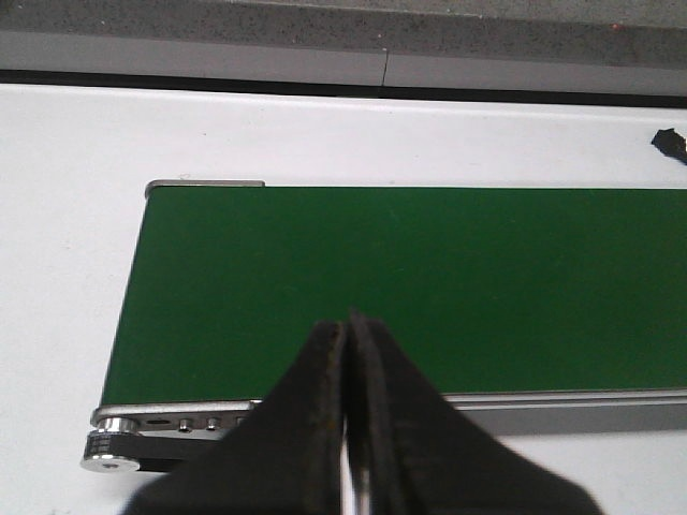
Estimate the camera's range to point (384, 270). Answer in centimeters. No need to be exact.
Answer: 33 cm
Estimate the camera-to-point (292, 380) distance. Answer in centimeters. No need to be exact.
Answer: 9 cm
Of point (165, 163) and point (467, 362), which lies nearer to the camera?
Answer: Point (467, 362)
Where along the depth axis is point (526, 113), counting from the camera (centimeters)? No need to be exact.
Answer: 54 cm
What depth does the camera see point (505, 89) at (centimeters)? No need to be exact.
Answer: 55 cm
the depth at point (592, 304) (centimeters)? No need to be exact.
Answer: 32 cm
